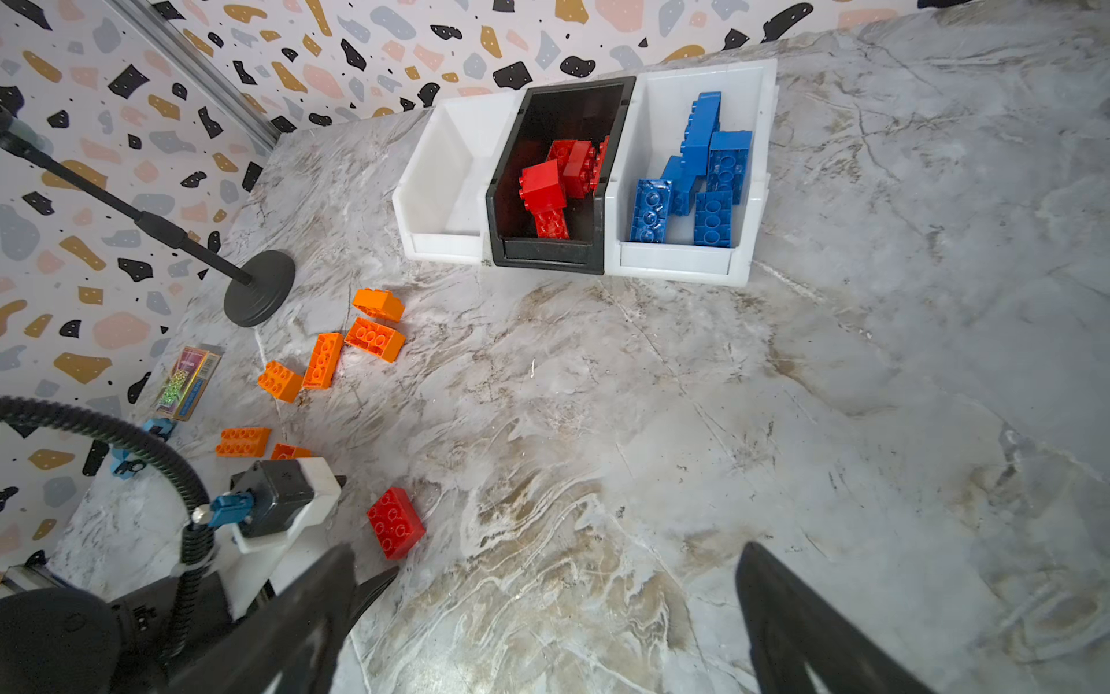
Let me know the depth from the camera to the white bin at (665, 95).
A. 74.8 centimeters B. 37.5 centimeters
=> B.
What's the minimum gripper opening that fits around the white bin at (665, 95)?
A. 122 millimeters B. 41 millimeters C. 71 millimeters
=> A.
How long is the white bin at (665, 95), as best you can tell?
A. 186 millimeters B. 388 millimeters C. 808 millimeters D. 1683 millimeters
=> A.
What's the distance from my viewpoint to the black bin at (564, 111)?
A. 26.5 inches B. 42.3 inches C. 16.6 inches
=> C.
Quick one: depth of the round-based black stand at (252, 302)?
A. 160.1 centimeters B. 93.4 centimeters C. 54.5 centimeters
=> C.
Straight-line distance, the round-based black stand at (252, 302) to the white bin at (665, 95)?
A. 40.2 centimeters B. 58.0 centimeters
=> B.
